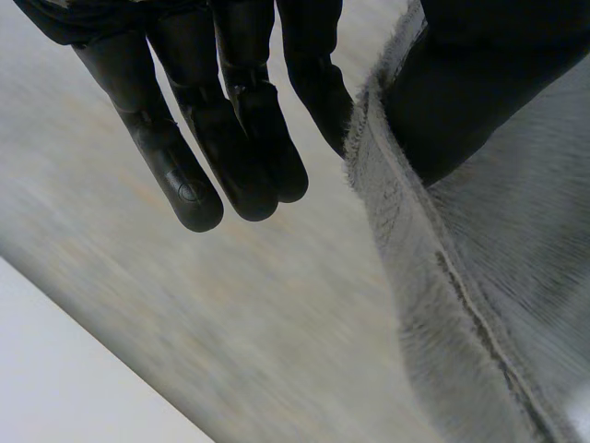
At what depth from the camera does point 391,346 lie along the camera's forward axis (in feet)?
1.738

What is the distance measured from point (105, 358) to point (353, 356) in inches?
14.32

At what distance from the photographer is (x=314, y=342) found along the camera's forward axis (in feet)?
1.763

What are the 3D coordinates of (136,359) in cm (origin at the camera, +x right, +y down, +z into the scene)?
(-24.5, 20.8, 55.3)

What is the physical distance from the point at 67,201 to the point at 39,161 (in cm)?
8.3

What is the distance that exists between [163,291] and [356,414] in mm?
343

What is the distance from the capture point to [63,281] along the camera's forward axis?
56.6 cm

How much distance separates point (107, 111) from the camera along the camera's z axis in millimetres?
575

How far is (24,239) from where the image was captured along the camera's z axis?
573mm

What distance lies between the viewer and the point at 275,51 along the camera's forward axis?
563 millimetres

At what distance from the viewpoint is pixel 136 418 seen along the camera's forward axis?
1.560 ft

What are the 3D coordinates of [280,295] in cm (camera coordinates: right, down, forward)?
(-2.3, 10.7, 54.4)

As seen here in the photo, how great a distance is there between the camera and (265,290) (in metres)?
0.546

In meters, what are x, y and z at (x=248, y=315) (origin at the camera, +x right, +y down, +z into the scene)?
(-0.072, 0.137, 0.546)

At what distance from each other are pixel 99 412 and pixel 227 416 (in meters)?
0.176

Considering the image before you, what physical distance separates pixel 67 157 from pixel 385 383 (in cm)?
60.5

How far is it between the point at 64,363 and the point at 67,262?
160 mm

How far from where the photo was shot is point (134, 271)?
1.838ft
